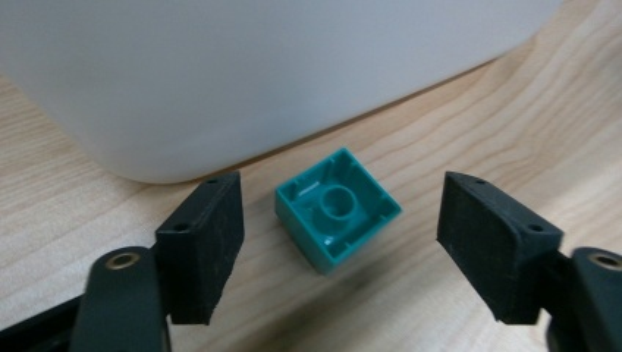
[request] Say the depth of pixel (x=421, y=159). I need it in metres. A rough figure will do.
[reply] 0.15
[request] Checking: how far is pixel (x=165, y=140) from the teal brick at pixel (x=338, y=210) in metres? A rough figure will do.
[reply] 0.06
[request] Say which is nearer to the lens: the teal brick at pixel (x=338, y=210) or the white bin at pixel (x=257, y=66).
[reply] white bin
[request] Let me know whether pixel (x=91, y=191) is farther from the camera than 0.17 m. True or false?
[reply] false
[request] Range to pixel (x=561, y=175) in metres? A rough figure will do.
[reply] 0.16
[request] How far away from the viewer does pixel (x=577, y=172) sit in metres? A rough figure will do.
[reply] 0.16
